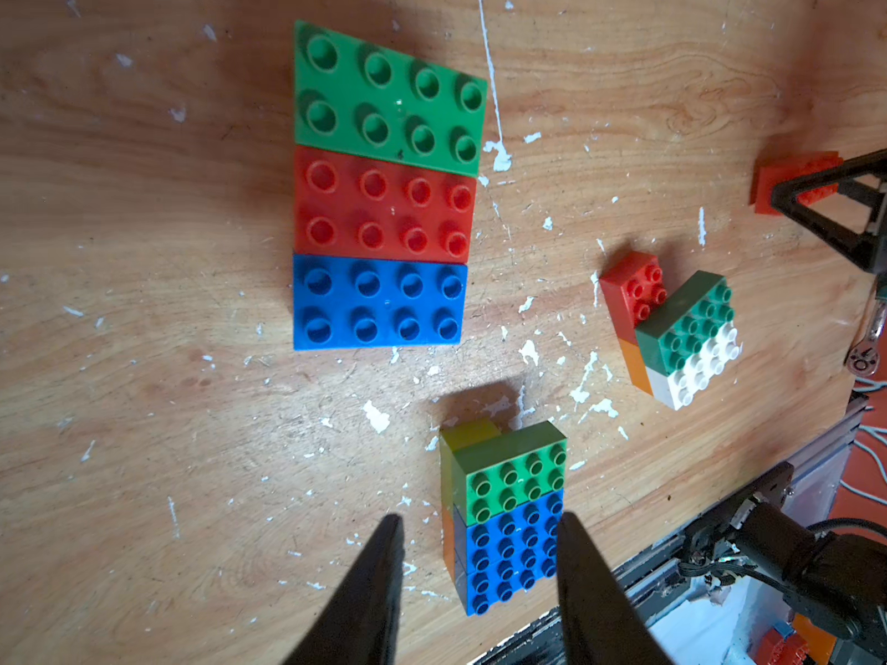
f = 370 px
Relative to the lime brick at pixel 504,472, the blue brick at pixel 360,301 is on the left in the image.
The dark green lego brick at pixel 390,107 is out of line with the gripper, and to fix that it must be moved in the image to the right.
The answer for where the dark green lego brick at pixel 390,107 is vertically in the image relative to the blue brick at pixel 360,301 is up.
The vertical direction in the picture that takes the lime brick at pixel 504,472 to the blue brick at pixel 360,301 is up.
